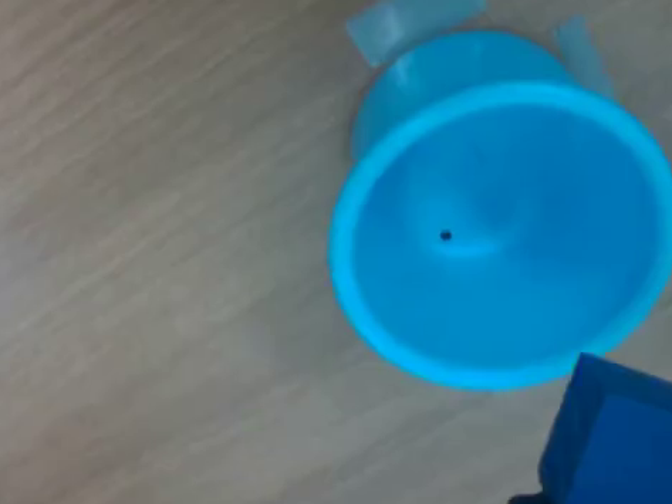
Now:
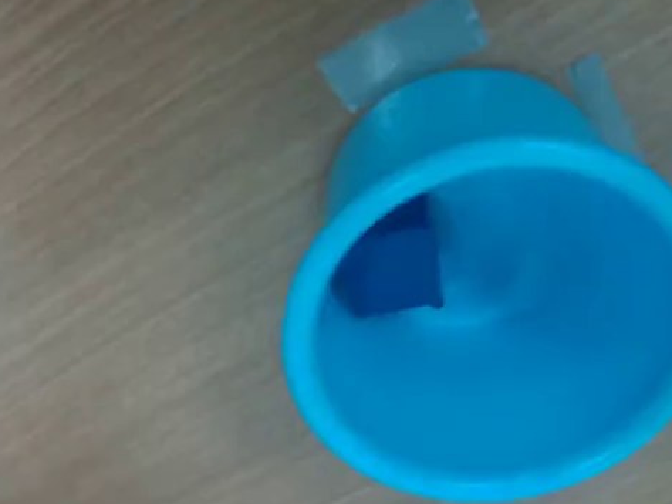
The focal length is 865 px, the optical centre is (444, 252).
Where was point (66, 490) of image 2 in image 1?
[127, 404]
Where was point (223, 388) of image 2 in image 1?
[263, 311]
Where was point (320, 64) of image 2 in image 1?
[346, 28]
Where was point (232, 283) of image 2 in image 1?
[271, 219]
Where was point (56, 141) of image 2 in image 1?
[124, 96]
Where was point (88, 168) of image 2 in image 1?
[151, 119]
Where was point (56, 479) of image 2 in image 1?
[118, 394]
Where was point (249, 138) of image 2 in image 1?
[286, 92]
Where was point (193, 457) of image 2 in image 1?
[237, 374]
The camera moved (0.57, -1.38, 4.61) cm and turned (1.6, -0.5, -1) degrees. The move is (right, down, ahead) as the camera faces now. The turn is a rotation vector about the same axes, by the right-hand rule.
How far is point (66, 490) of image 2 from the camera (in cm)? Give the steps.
In image 1: (127, 404)
Lens distortion: small
With the camera's turn undone = (127, 404) rotated by (-1.6, 0.5, 1) degrees = (131, 423)
Shift in y = 423 - 490 = -67 px
Pixels from centre = 423 - 252 = 171 px
Depth = (focal length × move down - pixels from centre × move ahead) / shift = (865 × (-1.38) - 171 × 4.61) / (-67) = (-1193.7 - 788.31) / (-67) = -1982.01 / (-67) = 29.6 cm
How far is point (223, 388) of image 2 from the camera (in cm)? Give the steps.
In image 1: (263, 311)
Lens distortion: small
With the camera's turn undone = (263, 311) rotated by (-1.6, 0.5, 1) degrees = (269, 332)
Shift in y = 332 - 388 = -56 px
Pixels from centre = 332 - 252 = 80 px
Depth = (focal length × move down - pixels from centre × move ahead) / shift = (865 × (-1.38) - 80 × 4.61) / (-56) = (-1193.7 - 368.8) / (-56) = -1562.5 / (-56) = 27.9 cm
